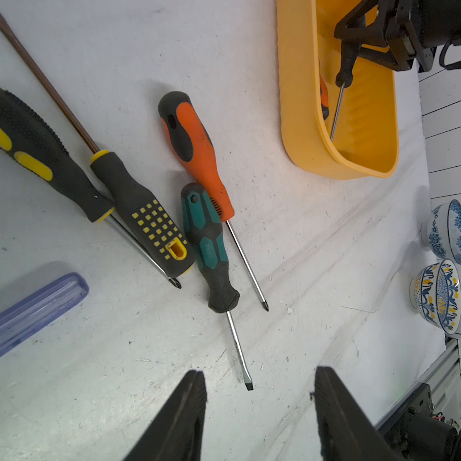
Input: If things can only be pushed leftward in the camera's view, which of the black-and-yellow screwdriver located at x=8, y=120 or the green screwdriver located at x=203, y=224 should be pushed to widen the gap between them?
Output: the black-and-yellow screwdriver
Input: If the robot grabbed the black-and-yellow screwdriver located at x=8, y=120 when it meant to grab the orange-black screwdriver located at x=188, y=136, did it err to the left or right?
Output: left
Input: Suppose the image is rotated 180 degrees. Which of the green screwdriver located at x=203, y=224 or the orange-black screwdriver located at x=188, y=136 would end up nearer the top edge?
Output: the green screwdriver
